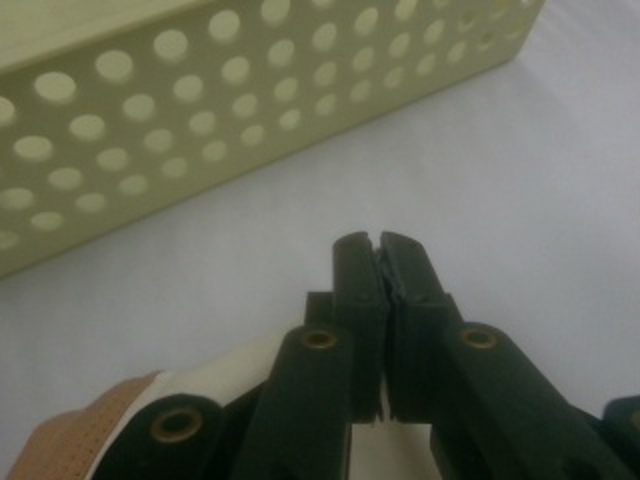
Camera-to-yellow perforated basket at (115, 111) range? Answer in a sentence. I'd estimate 12.3 centimetres.
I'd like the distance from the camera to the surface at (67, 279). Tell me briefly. Around 16.2 centimetres.
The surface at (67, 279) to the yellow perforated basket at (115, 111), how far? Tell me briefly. Somewhere around 7.3 centimetres.
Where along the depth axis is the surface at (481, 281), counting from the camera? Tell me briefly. 15.4 centimetres.
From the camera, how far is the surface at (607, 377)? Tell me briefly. 13.8 centimetres from the camera.
